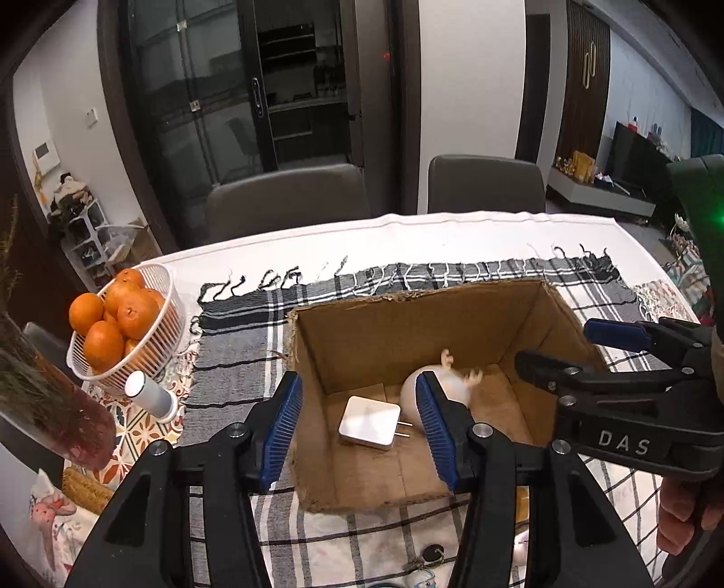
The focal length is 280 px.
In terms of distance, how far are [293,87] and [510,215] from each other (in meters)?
3.22

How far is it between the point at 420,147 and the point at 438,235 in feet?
3.11

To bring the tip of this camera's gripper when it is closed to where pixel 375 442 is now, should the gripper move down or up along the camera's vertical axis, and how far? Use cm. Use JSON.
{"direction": "down", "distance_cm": 9.3}

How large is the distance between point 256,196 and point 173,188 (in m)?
1.19

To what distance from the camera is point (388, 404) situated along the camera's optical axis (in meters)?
0.26

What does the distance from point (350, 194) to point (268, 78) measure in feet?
10.36

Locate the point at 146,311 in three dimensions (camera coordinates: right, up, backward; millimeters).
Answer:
(-287, -5, -297)

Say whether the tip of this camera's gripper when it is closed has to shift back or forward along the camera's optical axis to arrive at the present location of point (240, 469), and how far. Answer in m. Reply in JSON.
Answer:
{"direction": "back", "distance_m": 0.070}

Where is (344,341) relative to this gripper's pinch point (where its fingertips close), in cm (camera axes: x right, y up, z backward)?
(-1.2, 0.6, -10.8)

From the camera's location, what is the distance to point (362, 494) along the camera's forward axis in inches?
9.01

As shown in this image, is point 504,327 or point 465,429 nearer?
point 465,429

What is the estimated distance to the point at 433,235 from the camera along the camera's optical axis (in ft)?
1.73

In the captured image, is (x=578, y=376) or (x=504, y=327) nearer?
(x=578, y=376)

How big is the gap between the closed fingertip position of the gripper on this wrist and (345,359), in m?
0.13

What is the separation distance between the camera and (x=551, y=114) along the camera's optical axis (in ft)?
5.60

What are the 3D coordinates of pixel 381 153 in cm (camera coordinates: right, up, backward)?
(13.0, 88.0, -140.7)

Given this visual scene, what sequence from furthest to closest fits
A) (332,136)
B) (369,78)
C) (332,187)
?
(332,136) > (369,78) > (332,187)

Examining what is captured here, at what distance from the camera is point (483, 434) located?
0.07 m

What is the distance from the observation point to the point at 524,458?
0.06 metres

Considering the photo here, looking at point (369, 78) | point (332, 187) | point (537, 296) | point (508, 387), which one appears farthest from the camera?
point (369, 78)

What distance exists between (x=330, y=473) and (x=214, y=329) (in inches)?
11.29

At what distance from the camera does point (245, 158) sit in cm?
123.0

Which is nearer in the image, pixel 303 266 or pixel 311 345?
pixel 311 345

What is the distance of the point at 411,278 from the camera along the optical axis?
44.1cm

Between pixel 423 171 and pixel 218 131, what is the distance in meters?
1.09

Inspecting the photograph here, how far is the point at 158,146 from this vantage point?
102.7 cm

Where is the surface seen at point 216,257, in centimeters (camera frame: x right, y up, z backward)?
(-30.1, 10.7, -52.6)
